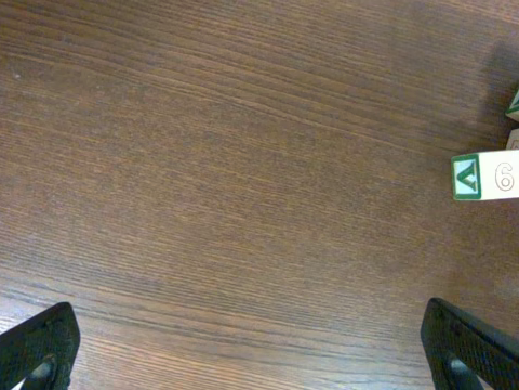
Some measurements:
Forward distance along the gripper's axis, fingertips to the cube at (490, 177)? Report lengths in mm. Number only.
130
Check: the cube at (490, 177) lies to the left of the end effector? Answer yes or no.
no
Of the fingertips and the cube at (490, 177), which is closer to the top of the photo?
the cube at (490, 177)
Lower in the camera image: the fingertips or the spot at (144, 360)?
the spot at (144, 360)
